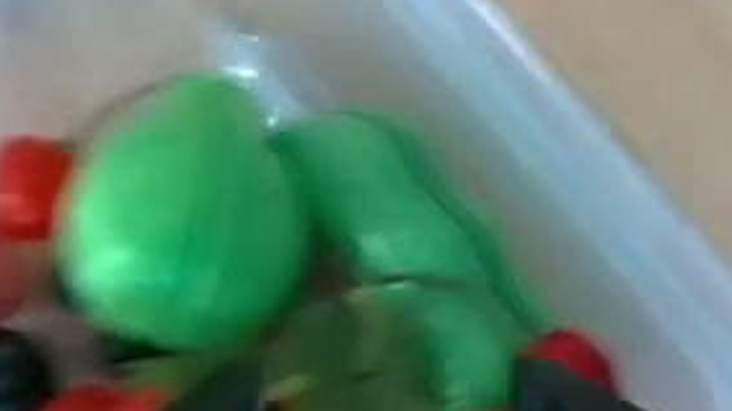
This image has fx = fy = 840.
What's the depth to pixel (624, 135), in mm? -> 195 millimeters
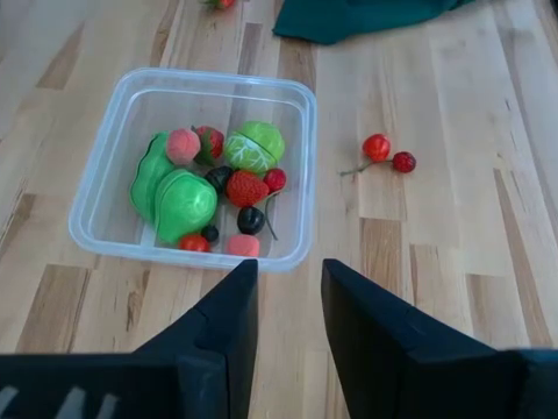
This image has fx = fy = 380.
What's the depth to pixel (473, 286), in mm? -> 332 millimeters
